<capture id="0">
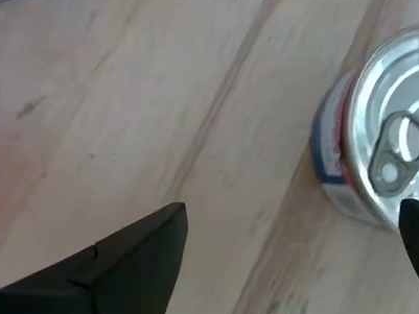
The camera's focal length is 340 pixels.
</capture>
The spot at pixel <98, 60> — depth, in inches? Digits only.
5.7
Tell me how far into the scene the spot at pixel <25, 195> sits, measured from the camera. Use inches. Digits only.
5.6
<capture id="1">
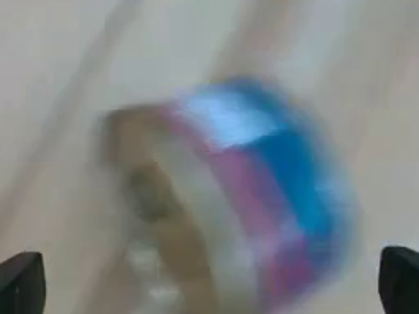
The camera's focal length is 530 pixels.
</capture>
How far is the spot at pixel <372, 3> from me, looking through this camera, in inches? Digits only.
9.9
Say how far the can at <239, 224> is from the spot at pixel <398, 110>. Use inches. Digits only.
5.8
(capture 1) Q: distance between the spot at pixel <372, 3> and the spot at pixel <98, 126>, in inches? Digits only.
5.5
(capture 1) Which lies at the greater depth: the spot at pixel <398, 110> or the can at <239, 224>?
spot at pixel <398, 110>
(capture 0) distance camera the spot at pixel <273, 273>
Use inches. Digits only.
5.9
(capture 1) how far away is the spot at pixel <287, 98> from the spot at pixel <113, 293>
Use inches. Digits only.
4.3
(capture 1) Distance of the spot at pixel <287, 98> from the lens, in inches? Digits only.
9.2
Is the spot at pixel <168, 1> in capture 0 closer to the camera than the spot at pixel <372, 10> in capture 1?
yes
